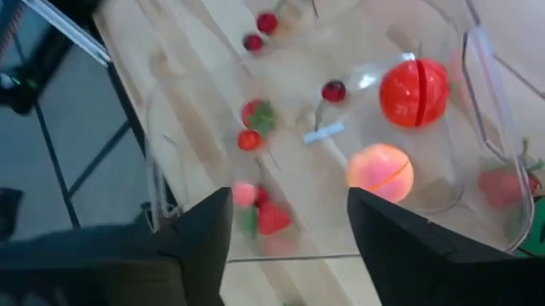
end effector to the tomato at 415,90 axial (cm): 11
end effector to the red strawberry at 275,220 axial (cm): 14
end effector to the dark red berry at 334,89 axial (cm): 17
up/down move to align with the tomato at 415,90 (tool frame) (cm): up 3
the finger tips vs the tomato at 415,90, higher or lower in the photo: lower
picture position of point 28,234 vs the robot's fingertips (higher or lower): lower
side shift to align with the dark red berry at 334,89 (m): right 0.05
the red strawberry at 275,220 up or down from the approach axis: down
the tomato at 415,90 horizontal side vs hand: right
